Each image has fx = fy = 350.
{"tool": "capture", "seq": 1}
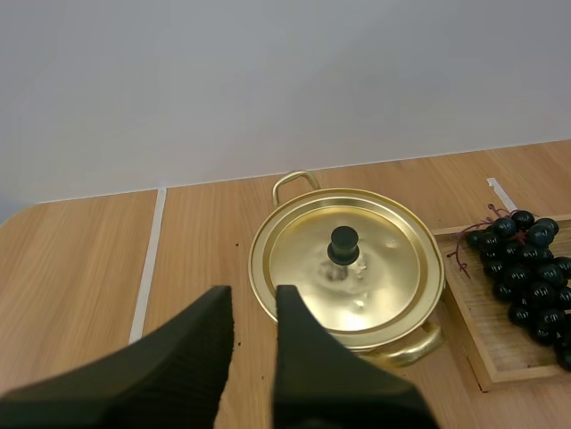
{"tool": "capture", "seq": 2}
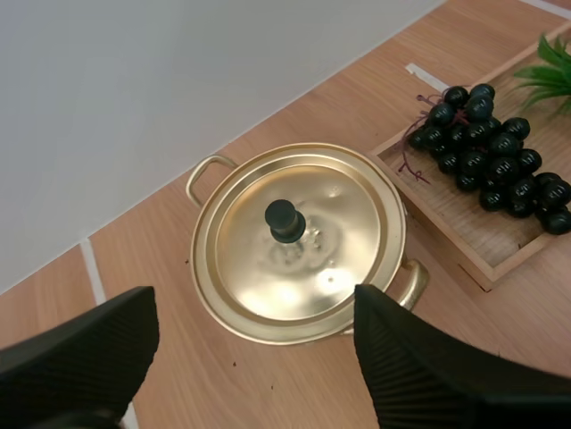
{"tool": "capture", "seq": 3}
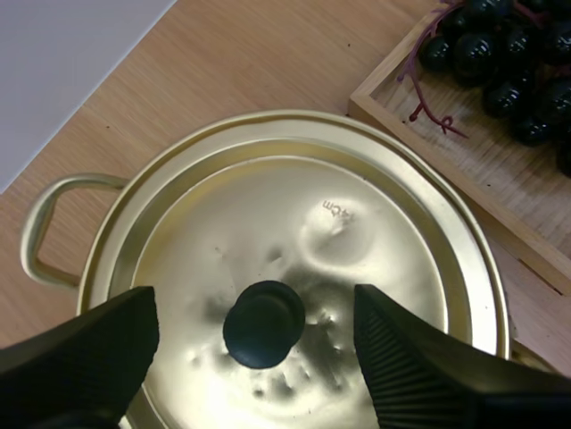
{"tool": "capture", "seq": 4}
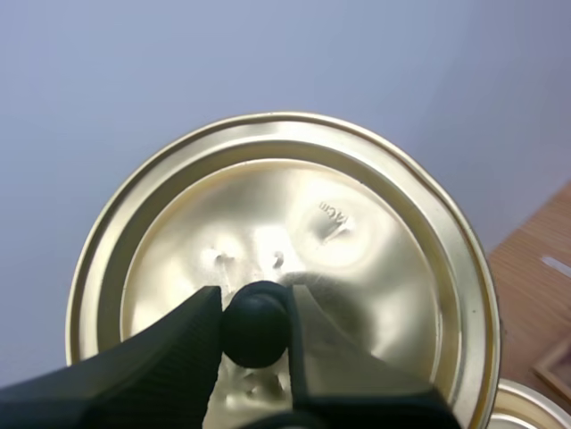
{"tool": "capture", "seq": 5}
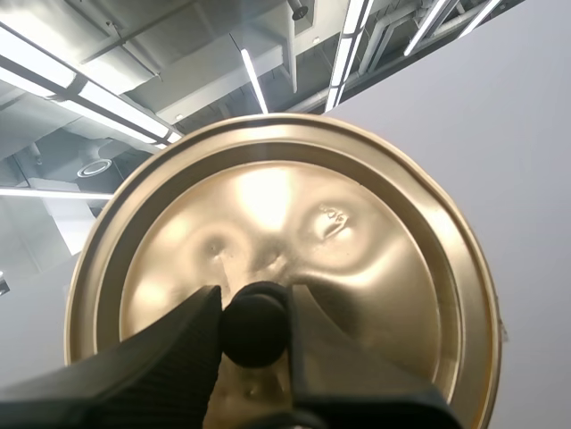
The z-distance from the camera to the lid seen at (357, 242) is 0.143 m.
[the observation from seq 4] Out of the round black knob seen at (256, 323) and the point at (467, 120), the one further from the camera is the point at (467, 120).
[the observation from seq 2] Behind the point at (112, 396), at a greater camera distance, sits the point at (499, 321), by 0.178 m.
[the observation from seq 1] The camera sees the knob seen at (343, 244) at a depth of 0.289 m.
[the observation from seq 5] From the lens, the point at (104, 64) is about 2.435 m away.
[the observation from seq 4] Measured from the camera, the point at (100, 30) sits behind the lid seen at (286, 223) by 0.058 m.
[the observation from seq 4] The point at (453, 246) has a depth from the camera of 0.133 m.
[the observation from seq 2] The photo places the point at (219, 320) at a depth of 0.247 m.
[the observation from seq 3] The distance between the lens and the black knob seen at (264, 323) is 0.111 m.
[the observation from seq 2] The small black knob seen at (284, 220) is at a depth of 0.246 m.
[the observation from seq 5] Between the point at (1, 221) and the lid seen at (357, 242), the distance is 3.702 m.
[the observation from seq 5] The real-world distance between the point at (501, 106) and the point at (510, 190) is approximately 0.139 m.
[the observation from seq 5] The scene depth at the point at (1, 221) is 2.895 m.
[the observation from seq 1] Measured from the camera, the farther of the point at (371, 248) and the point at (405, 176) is the point at (405, 176).
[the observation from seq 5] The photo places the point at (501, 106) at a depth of 0.490 m.
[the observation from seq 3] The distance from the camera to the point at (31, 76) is 0.252 m.
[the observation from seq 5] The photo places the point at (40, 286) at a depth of 0.567 m.
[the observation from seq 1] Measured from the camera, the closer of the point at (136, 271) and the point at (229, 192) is the point at (136, 271).
